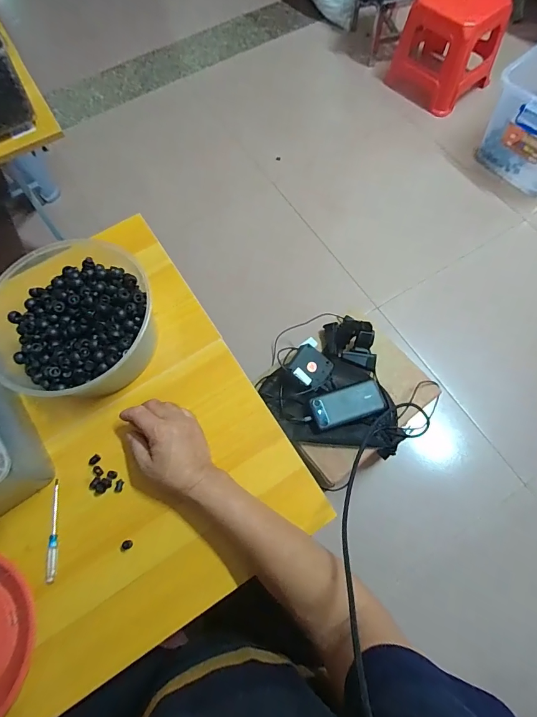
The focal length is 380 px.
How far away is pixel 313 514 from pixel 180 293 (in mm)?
386

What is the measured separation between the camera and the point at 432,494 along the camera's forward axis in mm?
964

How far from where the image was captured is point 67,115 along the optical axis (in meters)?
1.790

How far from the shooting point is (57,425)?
0.549 metres

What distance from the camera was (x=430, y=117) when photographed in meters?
1.580

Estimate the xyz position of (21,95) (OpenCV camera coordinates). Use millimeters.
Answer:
(-499, -531, 770)

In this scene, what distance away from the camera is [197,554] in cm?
47.8

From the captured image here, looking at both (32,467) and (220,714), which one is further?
(32,467)

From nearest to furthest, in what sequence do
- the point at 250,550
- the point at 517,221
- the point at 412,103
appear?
1. the point at 250,550
2. the point at 517,221
3. the point at 412,103

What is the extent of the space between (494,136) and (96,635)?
1.753 metres

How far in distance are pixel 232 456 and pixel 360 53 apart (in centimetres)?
205.1

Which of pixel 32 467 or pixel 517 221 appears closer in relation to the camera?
pixel 32 467

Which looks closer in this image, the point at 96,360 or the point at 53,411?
the point at 96,360

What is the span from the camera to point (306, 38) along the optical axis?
1860mm

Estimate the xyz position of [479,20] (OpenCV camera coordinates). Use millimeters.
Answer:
(710, -1133, 1282)

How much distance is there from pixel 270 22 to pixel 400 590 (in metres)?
2.517

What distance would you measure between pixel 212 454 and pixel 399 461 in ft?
2.064

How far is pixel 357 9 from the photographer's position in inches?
69.82

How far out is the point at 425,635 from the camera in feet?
2.921

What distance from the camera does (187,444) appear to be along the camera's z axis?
0.474m

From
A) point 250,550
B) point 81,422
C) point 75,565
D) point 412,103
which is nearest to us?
point 250,550

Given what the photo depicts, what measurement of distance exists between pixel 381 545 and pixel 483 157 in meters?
1.385

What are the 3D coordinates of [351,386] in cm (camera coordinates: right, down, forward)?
(18.0, 6.0, 82.4)
